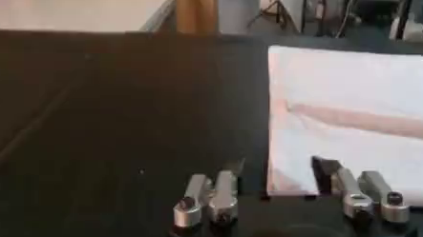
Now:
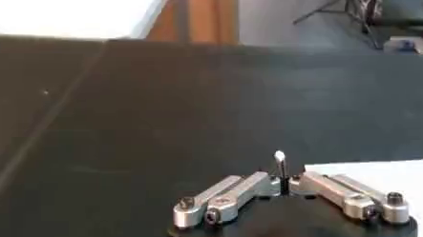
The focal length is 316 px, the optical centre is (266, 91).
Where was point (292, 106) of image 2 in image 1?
[248, 59]
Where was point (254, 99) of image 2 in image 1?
[223, 56]
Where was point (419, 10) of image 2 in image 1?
hidden
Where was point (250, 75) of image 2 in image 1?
[221, 47]
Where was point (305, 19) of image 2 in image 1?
hidden
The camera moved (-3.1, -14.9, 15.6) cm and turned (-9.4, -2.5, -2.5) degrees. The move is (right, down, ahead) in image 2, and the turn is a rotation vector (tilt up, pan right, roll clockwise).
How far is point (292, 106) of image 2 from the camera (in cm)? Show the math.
Same point in image 1: (248, 59)
Lens distortion: small
With the camera's turn undone = (248, 59) rotated by (9.4, 2.5, 2.5) degrees = (264, 5)
Disparity in y = 5 - 106 = -101 px
Pixels from centre = 5 - 91 = -86 px
Depth = (focal length × move down - pixels from centre × move ahead) / disparity = (316 × (-14.9) - (-86) × 15.6) / (-101) = (-4708.4 - (-1341.6)) / (-101) = -3366.8 / (-101) = 33.3 cm
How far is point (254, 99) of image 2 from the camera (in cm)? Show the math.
Same point in image 1: (223, 56)
Lens distortion: small
With the camera's turn undone = (223, 56) rotated by (9.4, 2.5, 2.5) degrees = (239, 1)
Disparity in y = 1 - 99 = -98 px
Pixels from centre = 1 - 91 = -90 px
Depth = (focal length × move down - pixels from centre × move ahead) / disparity = (316 × (-14.9) - (-90) × 15.6) / (-98) = (-4708.4 - (-1404)) / (-98) = -3304.4 / (-98) = 33.7 cm
